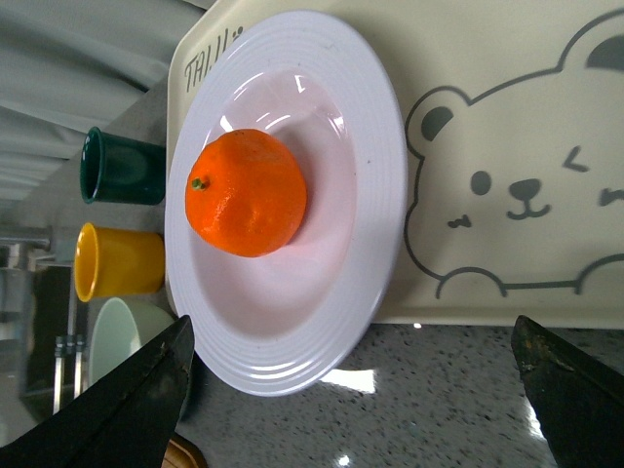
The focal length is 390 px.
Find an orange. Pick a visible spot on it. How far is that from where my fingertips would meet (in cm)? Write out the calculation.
Where the fingertips would meet: at (342, 326), depth ≈ 10.0 cm
Orange: at (246, 185), depth ≈ 20.4 cm
Forward = object depth − fingertip depth = 20.4 − 10.0 = 10.4 cm
Right of the fingertips ≈ -4.3 cm
Down from the fingertips ≈ -5.0 cm
Straight-line distance = √(forward² + right² + down²) = √(10.4² + (-4.3)² + (-5.0)²) = 12.3 cm
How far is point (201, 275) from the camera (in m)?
0.285
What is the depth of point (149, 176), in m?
0.390
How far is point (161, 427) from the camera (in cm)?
8.4
